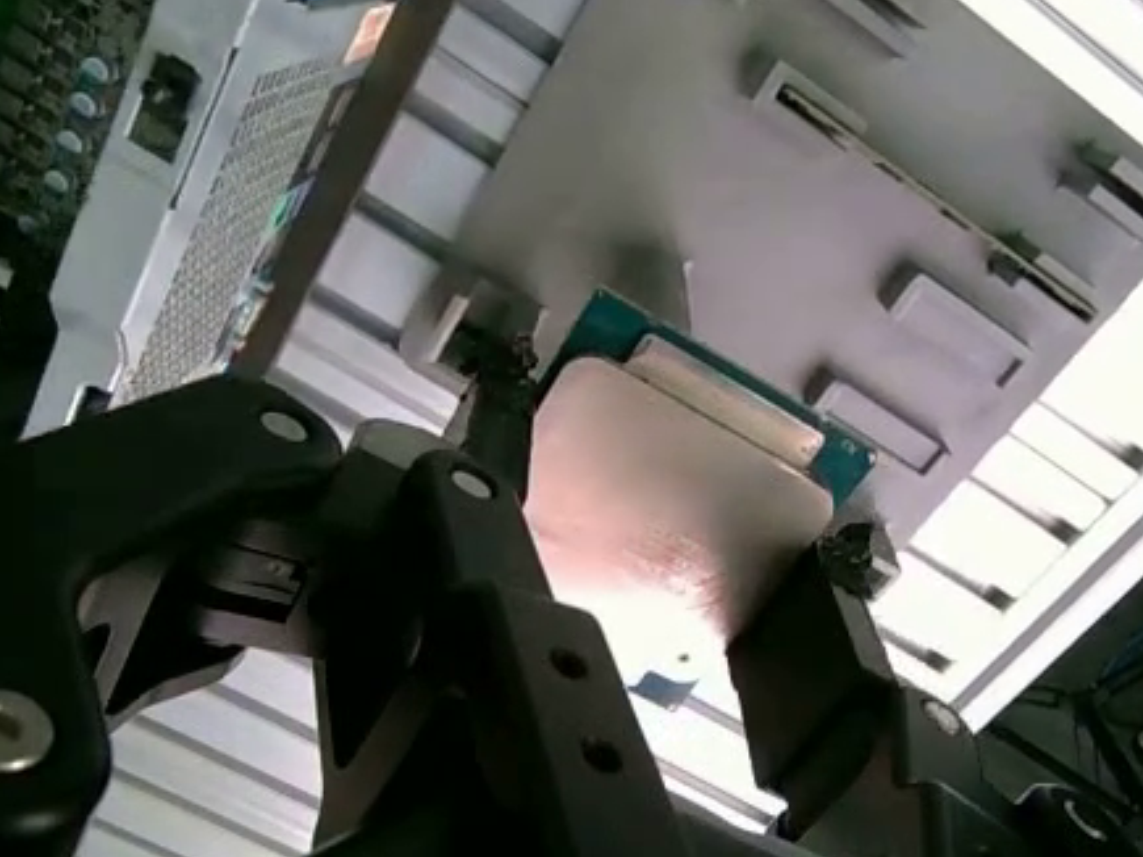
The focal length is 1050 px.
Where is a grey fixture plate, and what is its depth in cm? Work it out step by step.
Position in the image: (647, 151)
Endpoints: (571, 33), (1033, 398)
Apparent span = sqrt((1033 - 571)**2 + (398 - 33)**2) = 589 px
True span ~ 21.6 cm
Distance = focal length * true span / apparent span = 1050 * 21.6 / 589 = 38.5 cm
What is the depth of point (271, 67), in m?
0.232
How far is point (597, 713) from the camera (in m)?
0.083
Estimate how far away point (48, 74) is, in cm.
34.2
